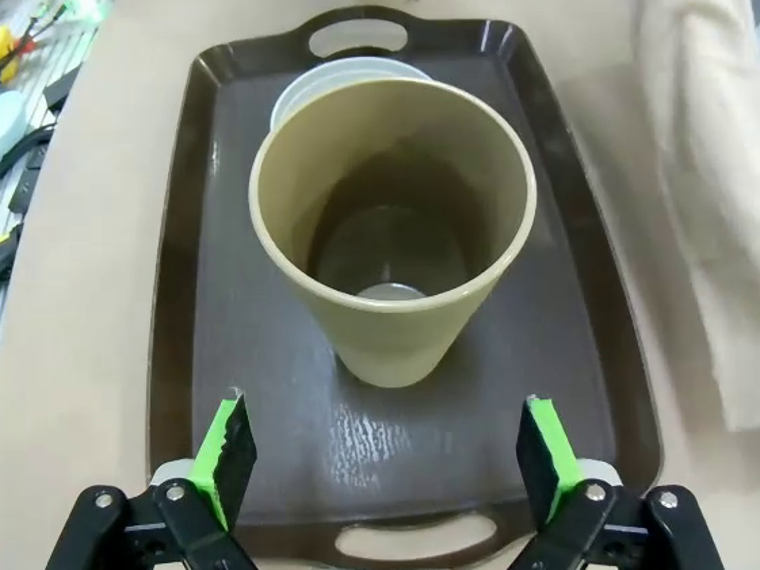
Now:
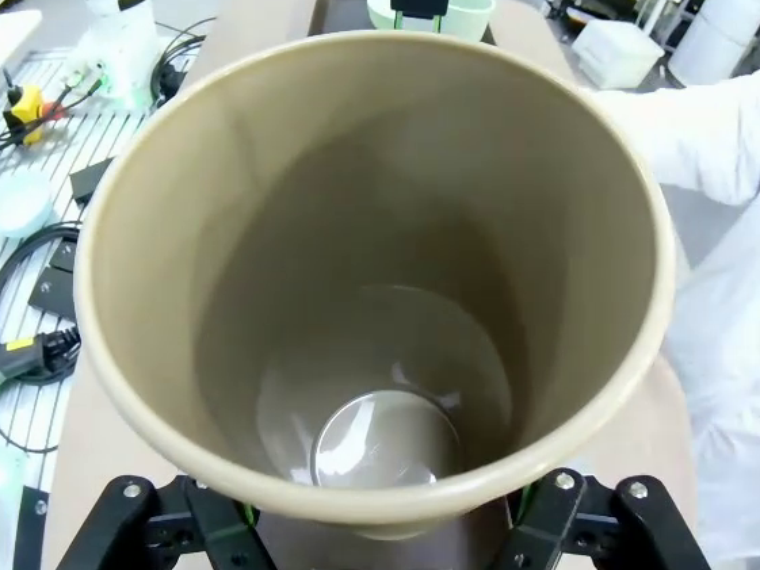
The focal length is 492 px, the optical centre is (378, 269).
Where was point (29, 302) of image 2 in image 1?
[10, 207]
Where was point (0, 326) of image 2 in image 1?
out of view
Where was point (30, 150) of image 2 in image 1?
[7, 86]
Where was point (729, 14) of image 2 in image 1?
out of view
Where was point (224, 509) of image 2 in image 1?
on the gripper
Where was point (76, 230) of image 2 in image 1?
[50, 131]
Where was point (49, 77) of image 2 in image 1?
[20, 24]
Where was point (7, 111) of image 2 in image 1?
out of view
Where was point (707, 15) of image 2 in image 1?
out of view
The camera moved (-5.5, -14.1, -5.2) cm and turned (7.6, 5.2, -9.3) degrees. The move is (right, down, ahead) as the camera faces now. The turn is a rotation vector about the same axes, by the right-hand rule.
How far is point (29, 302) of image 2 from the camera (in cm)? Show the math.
In image 1: (10, 207)
Lens distortion: too large to triangulate
Depth ≈ 53.8 cm
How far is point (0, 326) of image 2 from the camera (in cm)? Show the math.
In image 1: out of view, so can't triangulate
Depth ≈ 52.2 cm
